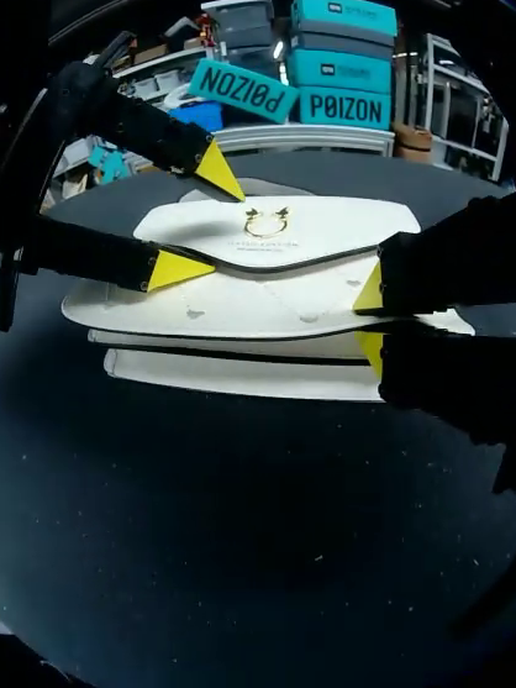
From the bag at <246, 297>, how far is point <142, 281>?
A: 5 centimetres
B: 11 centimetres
A: 5 centimetres

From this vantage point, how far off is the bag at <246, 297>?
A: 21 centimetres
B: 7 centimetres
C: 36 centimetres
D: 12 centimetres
D: 12 centimetres

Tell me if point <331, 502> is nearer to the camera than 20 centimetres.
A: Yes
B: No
A: Yes

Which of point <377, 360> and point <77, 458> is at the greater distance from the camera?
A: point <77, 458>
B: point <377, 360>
A: point <77, 458>

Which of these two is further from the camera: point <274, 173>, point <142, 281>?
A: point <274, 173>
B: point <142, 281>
A: point <274, 173>

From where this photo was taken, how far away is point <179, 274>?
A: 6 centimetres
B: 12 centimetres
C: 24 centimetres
B: 12 centimetres

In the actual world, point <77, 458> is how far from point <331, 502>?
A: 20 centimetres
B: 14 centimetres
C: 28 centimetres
B: 14 centimetres

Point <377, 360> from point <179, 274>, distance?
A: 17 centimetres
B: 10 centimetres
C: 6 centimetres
B: 10 centimetres

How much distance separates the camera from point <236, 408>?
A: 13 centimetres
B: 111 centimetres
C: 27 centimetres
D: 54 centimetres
A: 13 centimetres

